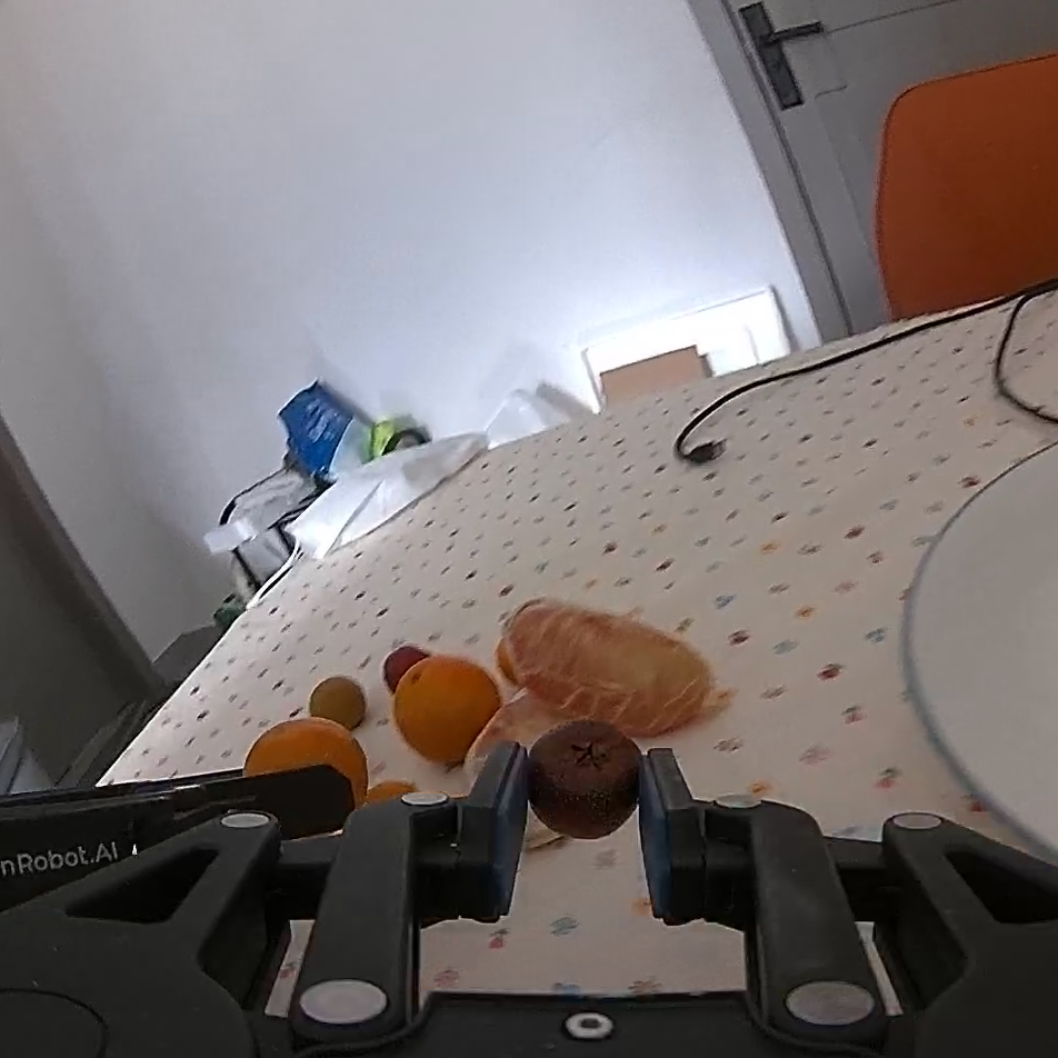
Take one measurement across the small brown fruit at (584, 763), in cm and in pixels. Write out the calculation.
Real size ≈ 1.9 cm
Edge pixels: (581, 839), (586, 721)
Size in the image = √((586 − 581)² + (839 − 721)²) = 118 px
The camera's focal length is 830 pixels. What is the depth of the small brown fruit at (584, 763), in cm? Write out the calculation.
Depth = focal length × real size ÷ size in the image = 830 × 1.9 ÷ 118 = 13.4 cm
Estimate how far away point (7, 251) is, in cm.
202.3
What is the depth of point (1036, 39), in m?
1.242
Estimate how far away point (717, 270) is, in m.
1.711
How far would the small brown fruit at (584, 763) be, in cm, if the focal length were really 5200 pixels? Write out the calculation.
Depth = focal length × real size ÷ size in the image = 5200 × 1.9 ÷ 118 = 83.7 cm
